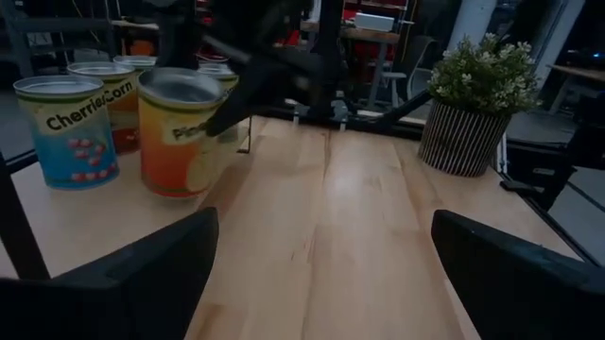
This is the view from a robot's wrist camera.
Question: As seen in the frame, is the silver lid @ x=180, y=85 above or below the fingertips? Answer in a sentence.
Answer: In the frame, the silver lid @ x=180, y=85 is above the fingertips.

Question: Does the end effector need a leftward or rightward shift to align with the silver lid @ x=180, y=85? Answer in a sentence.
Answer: To grasp the silver lid @ x=180, y=85, the jaws have to slide left.

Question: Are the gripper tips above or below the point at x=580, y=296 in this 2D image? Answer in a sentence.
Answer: The gripper tips appear above the point at x=580, y=296 in the 2D image.

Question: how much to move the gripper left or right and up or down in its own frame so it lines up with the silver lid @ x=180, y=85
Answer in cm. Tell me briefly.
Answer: Move the gripper 12.1 cm left and 3.6 cm up.

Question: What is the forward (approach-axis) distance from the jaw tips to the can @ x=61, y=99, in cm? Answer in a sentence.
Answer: Along where the gripper points, the separation between its tips and the can @ x=61, y=99 is 17.7 cm.

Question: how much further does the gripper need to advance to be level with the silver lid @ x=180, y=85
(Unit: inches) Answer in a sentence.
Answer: Moving straight along its axis, the tool tip reaches the level of the silver lid @ x=180, y=85 after 7.2 in.

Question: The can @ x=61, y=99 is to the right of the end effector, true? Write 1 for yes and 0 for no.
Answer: 0

